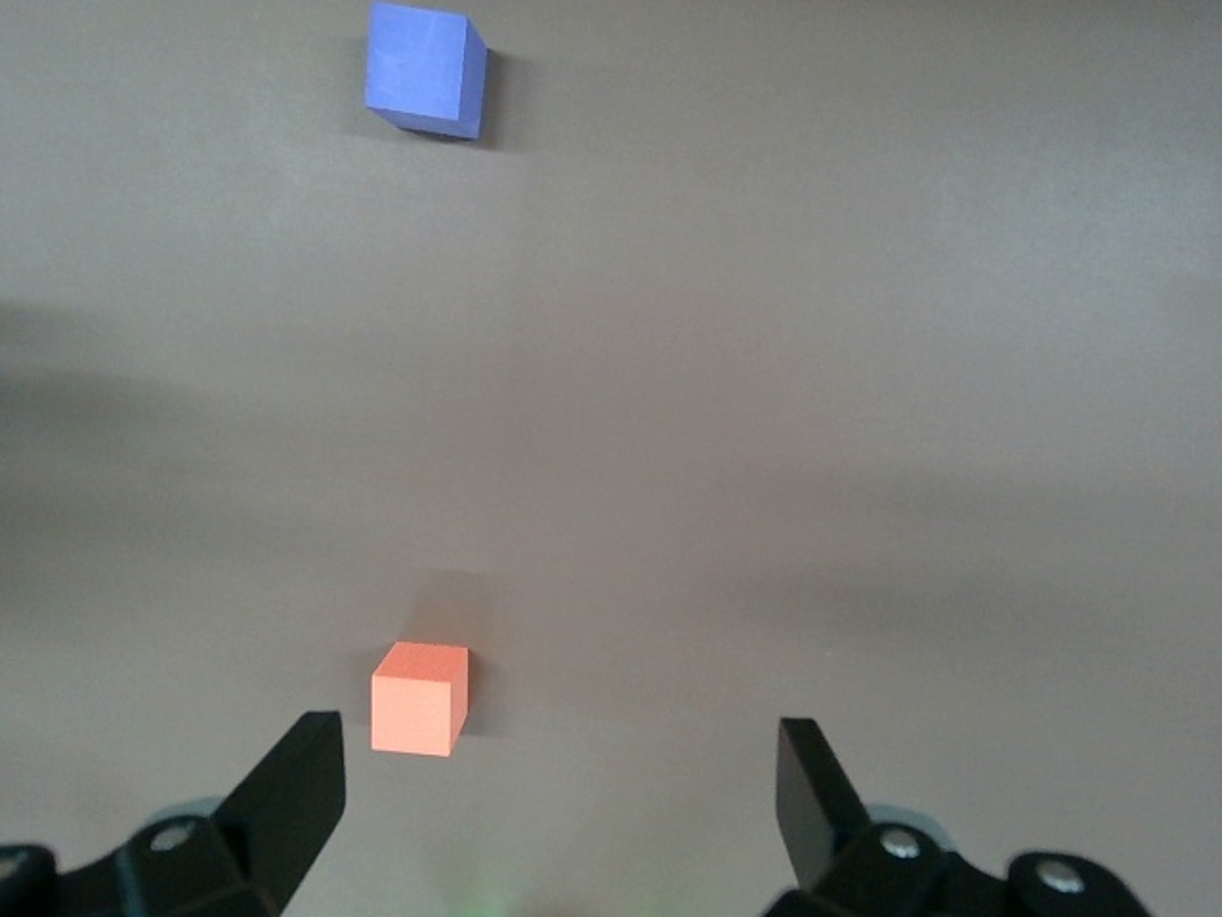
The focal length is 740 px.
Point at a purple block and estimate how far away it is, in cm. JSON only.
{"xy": [422, 67], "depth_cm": 44.9}
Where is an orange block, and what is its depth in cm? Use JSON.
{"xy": [421, 698], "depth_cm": 54.9}
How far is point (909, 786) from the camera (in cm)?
61.9
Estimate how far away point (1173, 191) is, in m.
0.510
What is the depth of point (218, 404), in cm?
56.0
